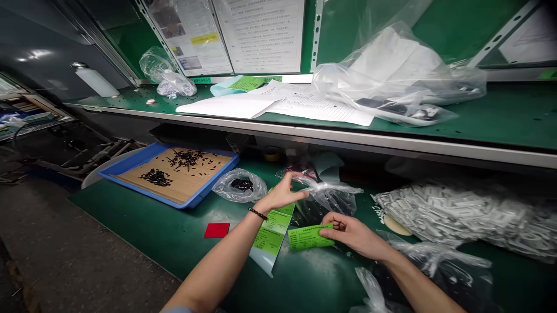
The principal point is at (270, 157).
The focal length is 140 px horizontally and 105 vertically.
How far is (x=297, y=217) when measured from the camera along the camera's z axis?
43.5 centimetres

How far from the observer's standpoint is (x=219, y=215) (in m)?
0.491

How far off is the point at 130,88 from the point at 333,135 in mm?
945

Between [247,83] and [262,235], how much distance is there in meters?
0.587

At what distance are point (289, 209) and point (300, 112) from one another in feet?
1.319

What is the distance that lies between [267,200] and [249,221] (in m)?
0.069

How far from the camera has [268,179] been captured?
1.900 ft

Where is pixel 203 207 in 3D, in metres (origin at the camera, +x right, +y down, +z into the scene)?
(-0.250, 0.248, 0.520)

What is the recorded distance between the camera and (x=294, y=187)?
17.59 inches

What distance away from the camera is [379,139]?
0.573 feet

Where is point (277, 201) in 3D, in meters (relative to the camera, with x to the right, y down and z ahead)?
(0.016, 0.137, 0.323)

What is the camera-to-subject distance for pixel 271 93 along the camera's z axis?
14.02 inches

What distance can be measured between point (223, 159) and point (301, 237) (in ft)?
1.901

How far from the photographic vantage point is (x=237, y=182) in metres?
0.584

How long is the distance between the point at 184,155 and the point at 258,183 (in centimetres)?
53.1

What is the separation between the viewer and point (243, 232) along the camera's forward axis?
0.949 ft

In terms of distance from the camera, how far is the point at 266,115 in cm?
24.8

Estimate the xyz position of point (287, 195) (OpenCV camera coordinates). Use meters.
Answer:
(0.041, 0.119, 0.329)
